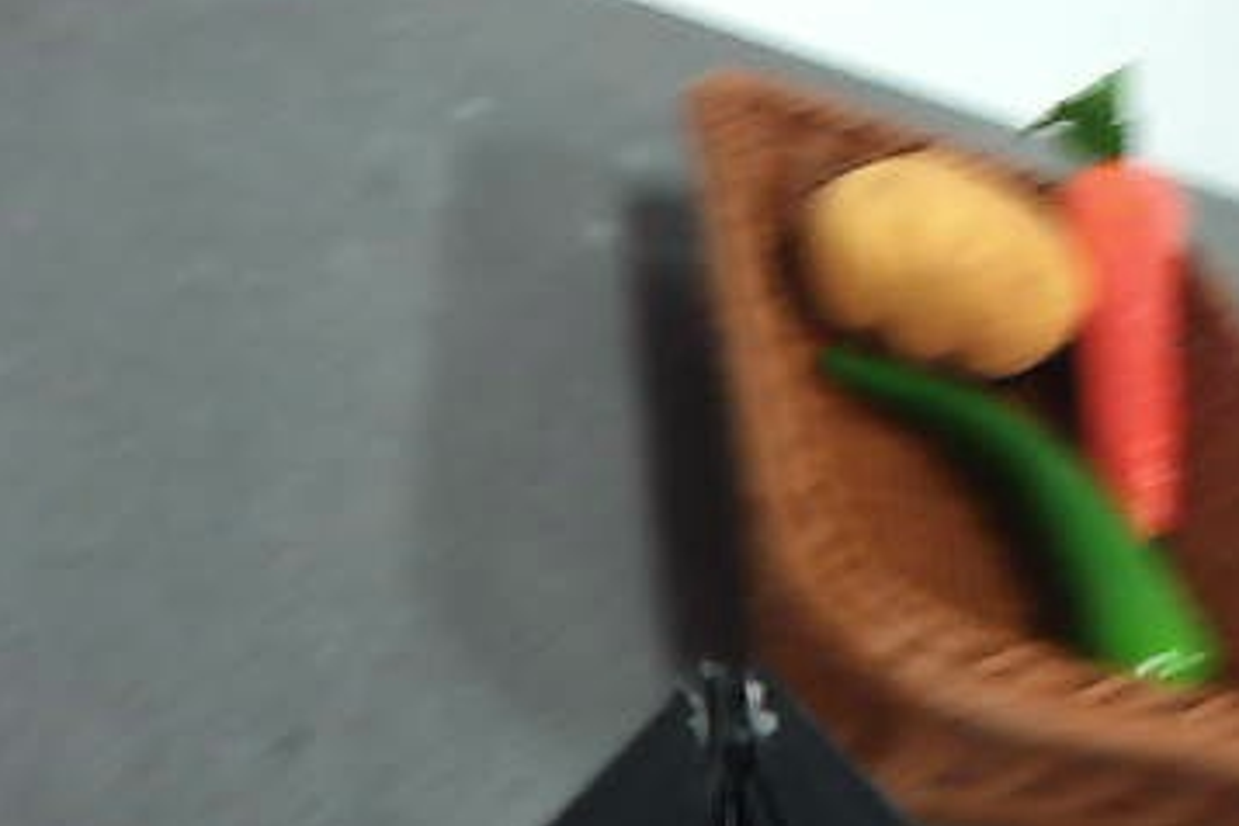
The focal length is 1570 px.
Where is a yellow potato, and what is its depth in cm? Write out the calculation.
Pixel: (931, 255)
Opposite edges: (808, 204), (1078, 322)
Span in pixels = sqrt((1078 - 808)**2 + (322 - 204)**2) = 295 px
Physical span ~ 9.2 cm
Depth = focal length * physical span / span in pixels = 1570 * 9.2 / 295 = 49.0 cm
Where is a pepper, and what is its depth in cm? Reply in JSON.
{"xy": [1126, 609], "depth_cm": 37.6}
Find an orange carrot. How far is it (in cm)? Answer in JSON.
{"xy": [1126, 209], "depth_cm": 51.7}
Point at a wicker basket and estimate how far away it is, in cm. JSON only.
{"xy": [1195, 768], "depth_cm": 30.4}
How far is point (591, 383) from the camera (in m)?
0.446
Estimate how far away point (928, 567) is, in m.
0.411
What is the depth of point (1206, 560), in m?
0.449
